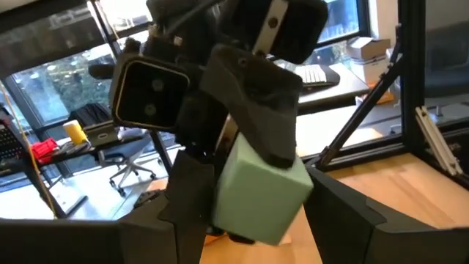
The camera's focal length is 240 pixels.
measured fingertip distance to the mint-green block near (262, 191):
0.026 meters
